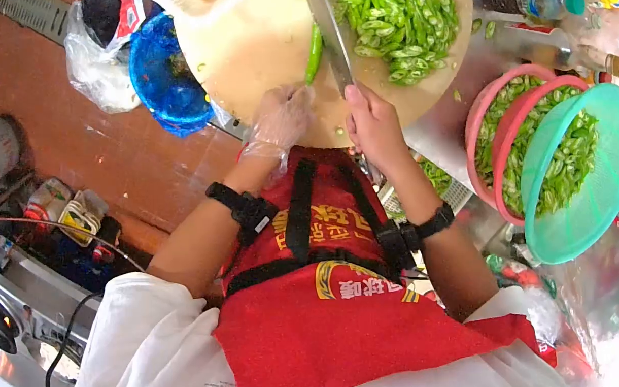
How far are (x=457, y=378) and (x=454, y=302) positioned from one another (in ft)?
0.513

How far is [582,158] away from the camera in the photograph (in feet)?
1.225

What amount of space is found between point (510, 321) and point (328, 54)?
16.42 inches

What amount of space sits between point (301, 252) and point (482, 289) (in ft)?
0.786

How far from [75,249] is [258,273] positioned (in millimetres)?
1400

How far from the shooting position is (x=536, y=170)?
1.040ft

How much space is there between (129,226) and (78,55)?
37.78 inches

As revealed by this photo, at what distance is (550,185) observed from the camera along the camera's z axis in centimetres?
39.0

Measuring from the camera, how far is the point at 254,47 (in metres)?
0.411

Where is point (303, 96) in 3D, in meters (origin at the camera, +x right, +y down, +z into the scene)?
(-0.008, -0.131, 0.413)

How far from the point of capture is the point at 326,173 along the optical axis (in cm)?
58.6

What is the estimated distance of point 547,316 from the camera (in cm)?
60.9

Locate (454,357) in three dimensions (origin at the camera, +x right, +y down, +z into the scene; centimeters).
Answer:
(12.7, 14.5, 22.3)

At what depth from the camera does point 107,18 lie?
76.7 centimetres

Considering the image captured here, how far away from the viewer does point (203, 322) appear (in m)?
0.265

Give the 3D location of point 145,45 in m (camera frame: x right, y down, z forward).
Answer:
(-0.537, -0.475, 0.839)

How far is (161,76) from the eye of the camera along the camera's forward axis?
910mm
